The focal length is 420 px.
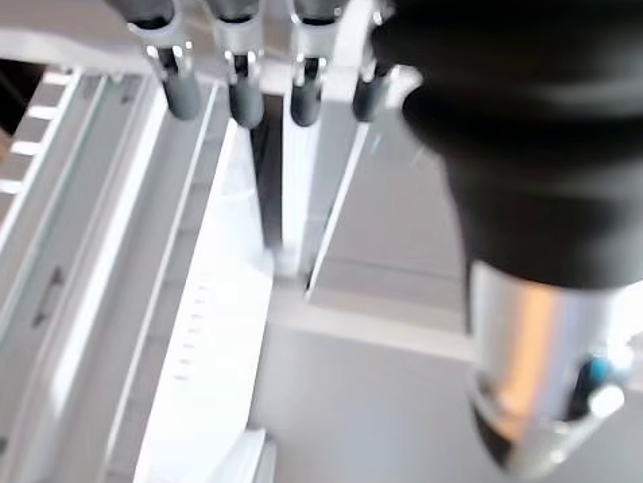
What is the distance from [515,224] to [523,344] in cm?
2.4

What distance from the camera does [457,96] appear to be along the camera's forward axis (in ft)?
0.20

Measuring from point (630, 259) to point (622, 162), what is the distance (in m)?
0.02

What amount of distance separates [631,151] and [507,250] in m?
0.02

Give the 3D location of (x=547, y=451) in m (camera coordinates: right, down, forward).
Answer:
(0.047, 0.044, 0.092)

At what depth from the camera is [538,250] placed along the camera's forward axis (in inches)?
2.54

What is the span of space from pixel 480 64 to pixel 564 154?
0.60 inches

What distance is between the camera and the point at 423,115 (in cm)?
6.6

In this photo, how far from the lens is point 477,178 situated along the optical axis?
63 mm

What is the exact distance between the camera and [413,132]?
0.07 metres

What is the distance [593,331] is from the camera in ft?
0.23

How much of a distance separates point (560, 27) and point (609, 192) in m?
0.02

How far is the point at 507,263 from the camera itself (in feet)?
0.23

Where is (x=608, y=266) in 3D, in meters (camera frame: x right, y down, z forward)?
(0.040, 0.004, 0.063)

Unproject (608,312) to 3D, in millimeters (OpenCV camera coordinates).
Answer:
(44, 11, 68)

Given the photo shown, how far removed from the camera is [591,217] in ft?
0.19

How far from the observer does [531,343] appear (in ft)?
0.25
